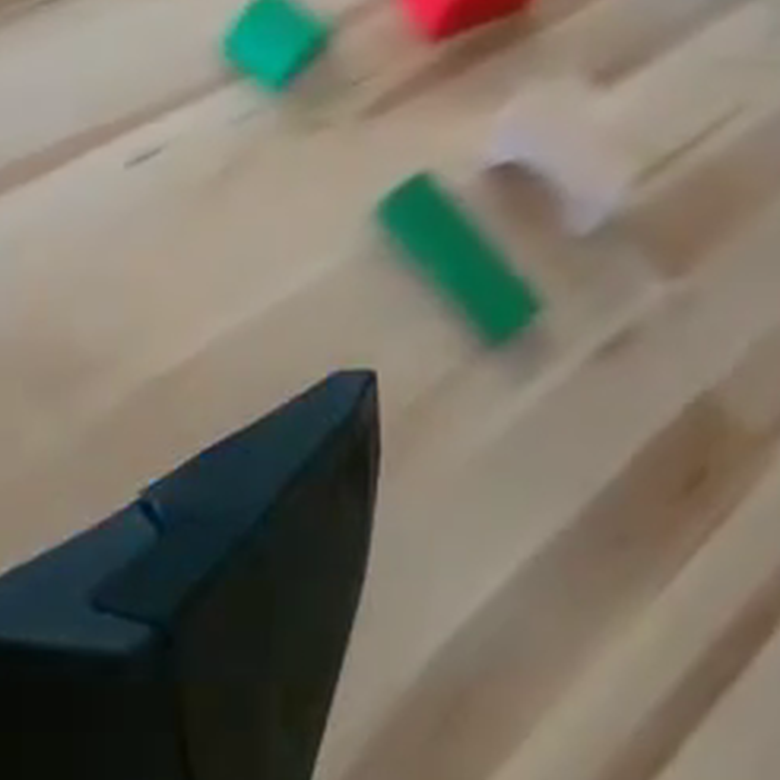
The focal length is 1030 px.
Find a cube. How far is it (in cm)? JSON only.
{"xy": [280, 36], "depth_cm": 42.3}
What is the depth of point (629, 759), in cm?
36.9
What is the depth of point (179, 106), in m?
0.41
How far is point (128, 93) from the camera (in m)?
0.41
